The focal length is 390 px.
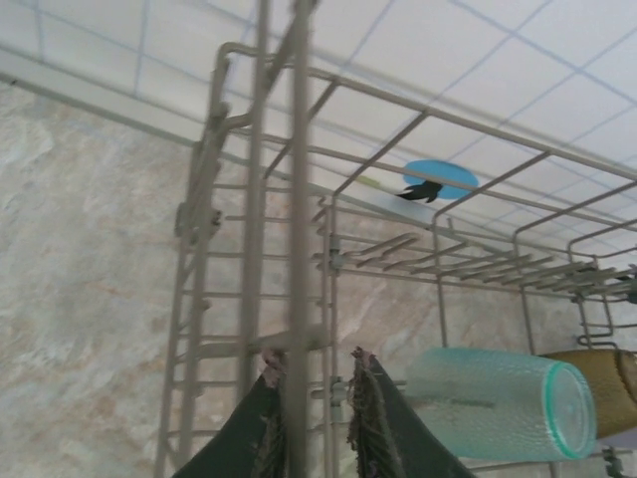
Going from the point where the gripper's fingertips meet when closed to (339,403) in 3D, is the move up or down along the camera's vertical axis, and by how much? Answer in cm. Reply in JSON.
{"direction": "down", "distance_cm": 9.1}

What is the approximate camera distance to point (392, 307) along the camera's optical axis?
37.3 cm

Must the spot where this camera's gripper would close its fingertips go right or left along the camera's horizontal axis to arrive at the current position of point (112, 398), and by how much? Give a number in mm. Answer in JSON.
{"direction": "left", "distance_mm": 138}

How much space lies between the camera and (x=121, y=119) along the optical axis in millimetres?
324

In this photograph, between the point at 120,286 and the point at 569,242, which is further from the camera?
the point at 569,242

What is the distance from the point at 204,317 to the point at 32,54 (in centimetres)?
26.0

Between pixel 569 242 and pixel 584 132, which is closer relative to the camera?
pixel 584 132

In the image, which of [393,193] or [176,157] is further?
[393,193]

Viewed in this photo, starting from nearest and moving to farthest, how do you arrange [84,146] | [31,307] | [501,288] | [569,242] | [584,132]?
1. [31,307]
2. [84,146]
3. [584,132]
4. [501,288]
5. [569,242]

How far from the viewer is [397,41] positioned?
0.272 metres

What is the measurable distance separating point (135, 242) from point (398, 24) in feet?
0.804

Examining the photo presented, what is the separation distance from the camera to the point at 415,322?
378 millimetres

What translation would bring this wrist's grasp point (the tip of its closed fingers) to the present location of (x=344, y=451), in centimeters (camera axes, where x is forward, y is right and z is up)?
(21.1, 2.0, -13.4)

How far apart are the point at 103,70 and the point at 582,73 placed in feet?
1.239

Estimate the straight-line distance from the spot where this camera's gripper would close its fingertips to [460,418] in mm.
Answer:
190

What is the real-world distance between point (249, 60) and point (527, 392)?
11.75 inches

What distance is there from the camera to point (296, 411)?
0.075m

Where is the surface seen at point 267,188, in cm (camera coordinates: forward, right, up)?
(32.5, -4.2, 4.3)

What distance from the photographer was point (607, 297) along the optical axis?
519 millimetres

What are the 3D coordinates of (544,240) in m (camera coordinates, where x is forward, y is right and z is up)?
(0.491, 0.288, 0.001)

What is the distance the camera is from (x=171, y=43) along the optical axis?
29.6 cm

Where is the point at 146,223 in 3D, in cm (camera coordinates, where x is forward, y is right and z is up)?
(30.4, -13.3, 1.4)

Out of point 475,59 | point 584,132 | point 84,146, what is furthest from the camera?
point 584,132

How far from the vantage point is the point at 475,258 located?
1.419ft

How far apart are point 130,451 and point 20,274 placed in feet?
0.456

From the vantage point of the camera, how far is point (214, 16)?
27.0 cm

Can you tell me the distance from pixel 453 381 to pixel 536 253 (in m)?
0.310
